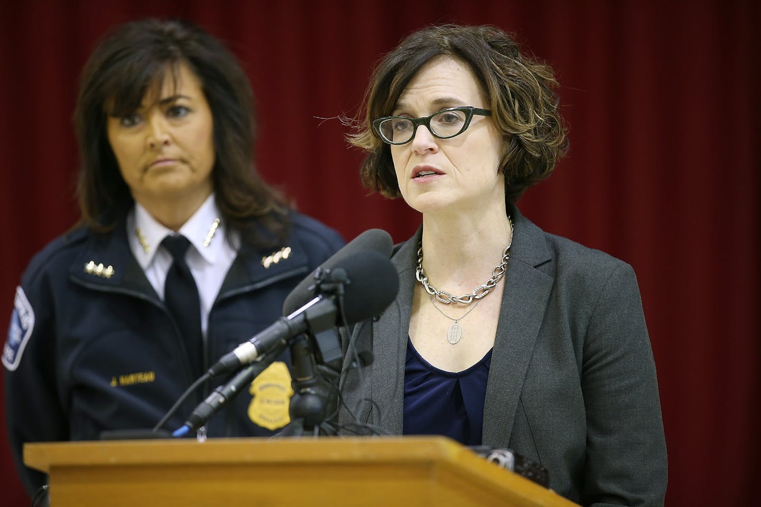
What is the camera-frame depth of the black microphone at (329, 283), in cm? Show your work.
Edge pixels: (234, 373), (371, 250)
True size across the line of sight ≈ 20.9 cm
Size in the image = √((371 − 234)² + (373 − 250)²) = 184 px
Focal length ≈ 4230 px
Depth = focal length × true size / size in the image = 4230 × 20.9 / 184 = 480.5 cm
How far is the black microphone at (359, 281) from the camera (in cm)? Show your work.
Edge pixels: (284, 316), (386, 232)
True size across the line of sight ≈ 15.3 cm
Size in the image = √((386 − 284)² + (316 − 232)²) = 132 px
Depth = focal length × true size / size in the image = 4230 × 15.3 / 132 = 490.3 cm
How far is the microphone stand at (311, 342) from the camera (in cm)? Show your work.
Edge pixels: (318, 269), (308, 432)
True size across the line of sight ≈ 18.5 cm
Size in the image = √((318 − 308)² + (432 − 269)²) = 163 px
Depth = focal length × true size / size in the image = 4230 × 18.5 / 163 = 480.1 cm
